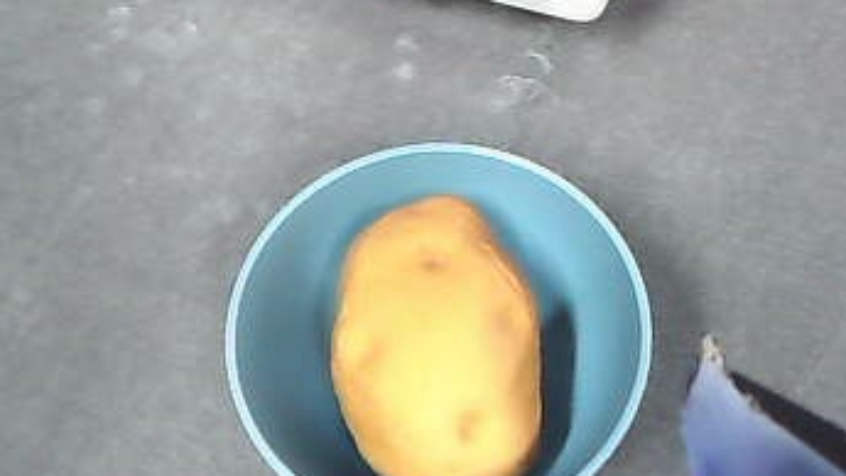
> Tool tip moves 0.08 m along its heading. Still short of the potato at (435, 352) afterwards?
Yes
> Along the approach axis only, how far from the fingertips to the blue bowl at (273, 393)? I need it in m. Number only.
0.168
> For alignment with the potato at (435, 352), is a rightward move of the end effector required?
Yes
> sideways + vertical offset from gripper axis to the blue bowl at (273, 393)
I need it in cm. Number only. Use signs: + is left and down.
1.2, 10.9
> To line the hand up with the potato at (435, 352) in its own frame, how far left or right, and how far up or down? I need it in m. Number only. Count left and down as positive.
-0.034, 0.086
